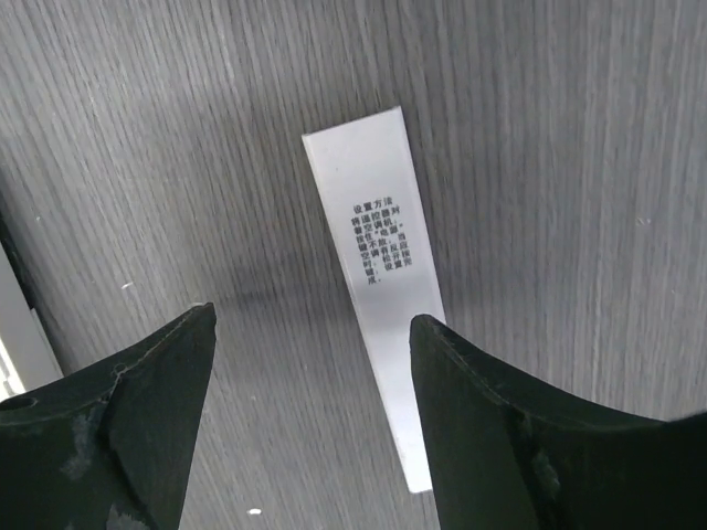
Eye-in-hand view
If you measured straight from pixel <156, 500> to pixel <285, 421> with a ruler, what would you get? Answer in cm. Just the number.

8.8

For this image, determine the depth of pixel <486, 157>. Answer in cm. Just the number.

14.7

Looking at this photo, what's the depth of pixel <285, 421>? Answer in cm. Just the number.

18.1

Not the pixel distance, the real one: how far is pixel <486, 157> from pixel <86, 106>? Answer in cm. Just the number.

11.7

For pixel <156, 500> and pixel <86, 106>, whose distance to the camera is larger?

pixel <86, 106>

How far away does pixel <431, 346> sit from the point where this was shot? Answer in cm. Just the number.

12.1

